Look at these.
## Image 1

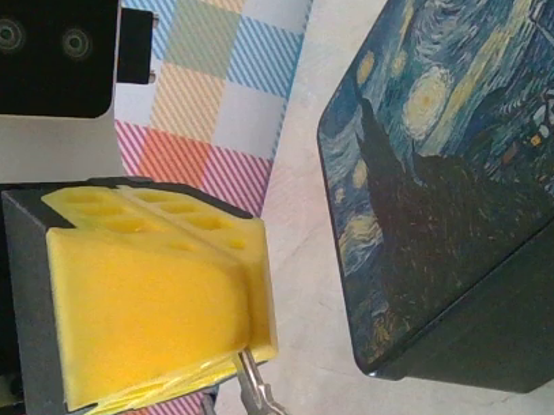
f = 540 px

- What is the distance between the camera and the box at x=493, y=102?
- 194 mm or so.
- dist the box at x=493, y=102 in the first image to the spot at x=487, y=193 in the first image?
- 33 mm or so.
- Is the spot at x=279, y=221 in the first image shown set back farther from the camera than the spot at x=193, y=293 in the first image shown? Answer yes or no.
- Yes.
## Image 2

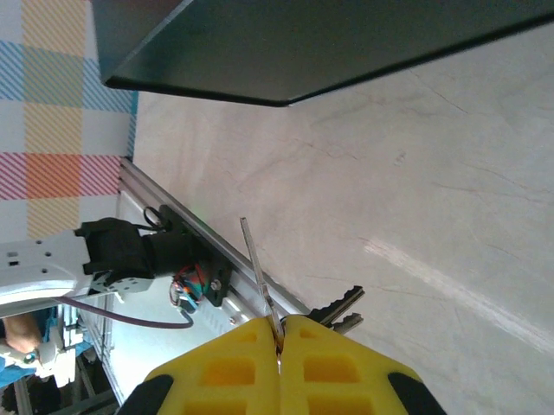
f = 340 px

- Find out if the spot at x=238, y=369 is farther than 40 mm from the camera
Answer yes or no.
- Yes.
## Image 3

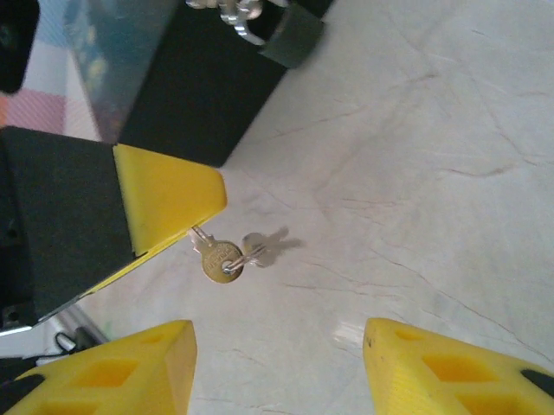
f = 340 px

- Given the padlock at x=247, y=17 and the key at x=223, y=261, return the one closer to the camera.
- Looks like the key.
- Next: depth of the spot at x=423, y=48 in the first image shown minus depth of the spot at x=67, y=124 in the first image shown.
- 92 mm.
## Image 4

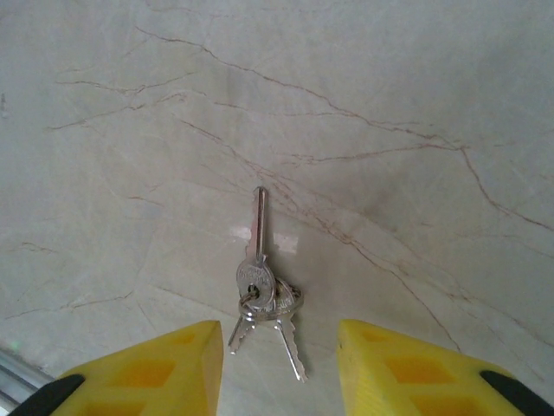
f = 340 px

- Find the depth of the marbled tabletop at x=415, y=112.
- The depth is 81 mm.
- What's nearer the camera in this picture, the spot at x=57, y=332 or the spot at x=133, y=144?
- The spot at x=133, y=144 is closer.
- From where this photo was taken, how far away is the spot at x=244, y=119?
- The depth is 103 mm.
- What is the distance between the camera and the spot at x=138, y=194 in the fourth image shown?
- Approximately 133 mm.
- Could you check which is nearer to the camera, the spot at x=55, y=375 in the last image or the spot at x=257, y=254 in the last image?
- The spot at x=257, y=254 in the last image is in front.
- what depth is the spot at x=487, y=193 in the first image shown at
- The depth is 185 mm.
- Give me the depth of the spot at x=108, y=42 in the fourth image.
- The spot at x=108, y=42 in the fourth image sits about 119 mm away.
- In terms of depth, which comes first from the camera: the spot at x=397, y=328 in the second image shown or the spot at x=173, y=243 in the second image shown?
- It looks like the spot at x=397, y=328 in the second image shown is nearer.
